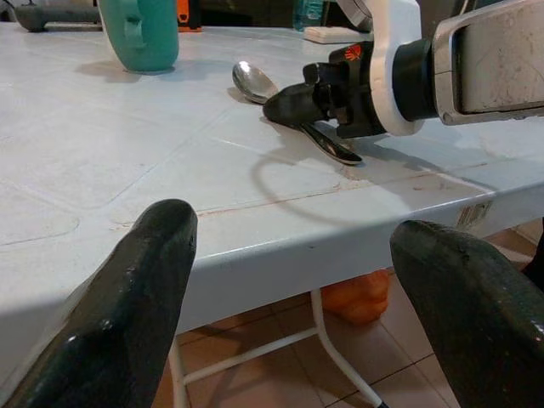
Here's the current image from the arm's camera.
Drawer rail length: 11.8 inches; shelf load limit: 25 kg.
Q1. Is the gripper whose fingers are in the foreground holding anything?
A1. No, its two fingers are open with nothing between them.

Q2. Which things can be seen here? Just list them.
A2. Spoon, green mug, white table, robot arm, dark gripper fingers, tiled floor, orange object

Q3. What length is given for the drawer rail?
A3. 11.8 inches

Q4. Can you estimate how far the mug @ [138, 35] is from the spoon @ [252, 80]? A rough figure will do. Reply in plain English.
A4. It comes to 5 inches.

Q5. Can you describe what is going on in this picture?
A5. A robot arm reaches in from the right with its dark gripper at a metal spoon on a white table, and a green mug stands further back. Two dark fingers of the camera's own gripper show in the foreground. Below the table edge there are white metal legs, a tiled floor and something orange.

Q6. I'd like the distance from the camera to the spot at [1, 166]. A rough figure will do. Reply in plain English.
A6. I'd say 8 inches.

